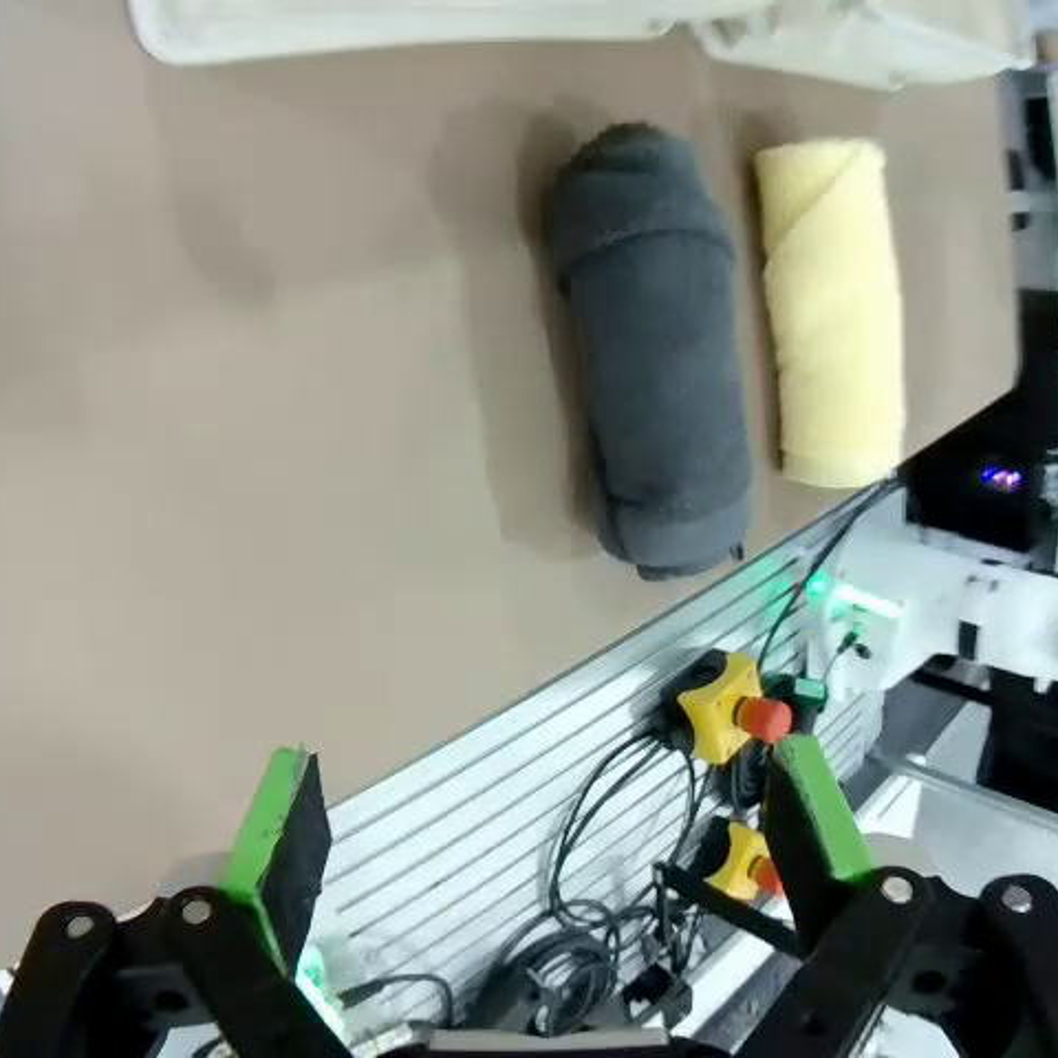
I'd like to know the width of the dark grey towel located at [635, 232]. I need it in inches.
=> 2.7 in.
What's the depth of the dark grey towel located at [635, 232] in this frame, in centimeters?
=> 30.7 cm.
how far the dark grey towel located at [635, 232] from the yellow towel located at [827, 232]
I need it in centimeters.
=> 16.8 cm.
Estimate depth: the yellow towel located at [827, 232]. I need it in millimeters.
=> 408 mm.
